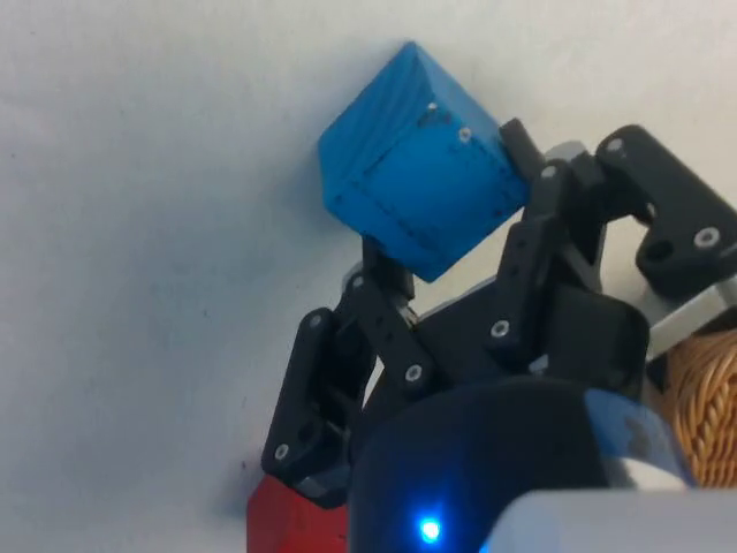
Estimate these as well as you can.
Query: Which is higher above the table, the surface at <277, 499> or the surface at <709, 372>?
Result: surface at <709, 372>
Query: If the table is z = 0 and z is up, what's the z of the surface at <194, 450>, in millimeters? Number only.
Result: 0
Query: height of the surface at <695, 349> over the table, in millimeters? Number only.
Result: 43
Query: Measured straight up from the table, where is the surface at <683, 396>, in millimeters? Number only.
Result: 57
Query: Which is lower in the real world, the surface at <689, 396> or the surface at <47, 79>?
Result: surface at <47, 79>
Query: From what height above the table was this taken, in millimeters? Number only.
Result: 239
